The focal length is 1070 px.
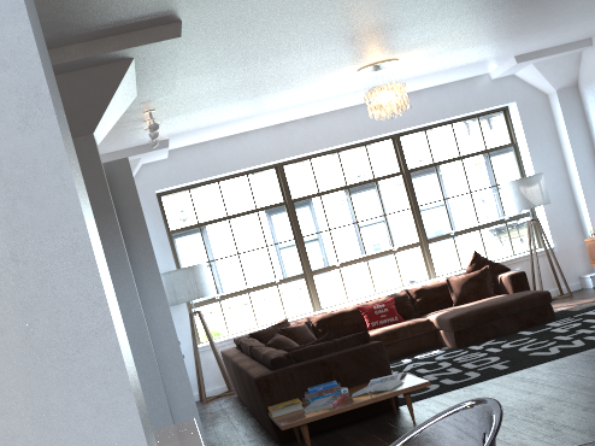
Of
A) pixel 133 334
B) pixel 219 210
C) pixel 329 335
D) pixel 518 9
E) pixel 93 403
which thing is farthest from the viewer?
pixel 219 210

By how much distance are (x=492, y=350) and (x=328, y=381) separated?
249cm

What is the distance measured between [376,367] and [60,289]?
6.23m

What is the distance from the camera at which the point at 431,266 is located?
44.9 feet

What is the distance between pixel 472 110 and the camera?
13.6 m

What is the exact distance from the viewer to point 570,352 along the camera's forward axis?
8.70m

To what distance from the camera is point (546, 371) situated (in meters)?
8.14

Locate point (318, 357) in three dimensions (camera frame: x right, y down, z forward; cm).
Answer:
(17, 106, 843)

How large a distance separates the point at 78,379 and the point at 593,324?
8.37 m

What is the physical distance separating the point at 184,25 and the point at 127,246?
1.88m

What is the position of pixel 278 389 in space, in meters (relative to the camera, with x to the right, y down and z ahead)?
(-0.14, 1.29, 8.22)

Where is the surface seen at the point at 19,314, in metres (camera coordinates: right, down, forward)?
(-0.58, 0.19, 2.27)

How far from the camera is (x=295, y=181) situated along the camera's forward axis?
13.6m

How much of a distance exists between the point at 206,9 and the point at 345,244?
281 inches

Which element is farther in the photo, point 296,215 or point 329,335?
point 296,215

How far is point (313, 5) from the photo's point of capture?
7368mm

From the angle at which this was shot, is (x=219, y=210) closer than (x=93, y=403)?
No

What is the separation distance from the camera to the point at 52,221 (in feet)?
7.53

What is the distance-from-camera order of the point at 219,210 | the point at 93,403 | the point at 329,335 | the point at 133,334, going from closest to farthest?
the point at 93,403 < the point at 133,334 < the point at 329,335 < the point at 219,210

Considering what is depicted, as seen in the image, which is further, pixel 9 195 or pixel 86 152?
pixel 86 152

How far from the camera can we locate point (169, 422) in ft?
24.3

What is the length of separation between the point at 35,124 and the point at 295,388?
242 inches

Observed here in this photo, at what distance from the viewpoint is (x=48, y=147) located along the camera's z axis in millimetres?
2306
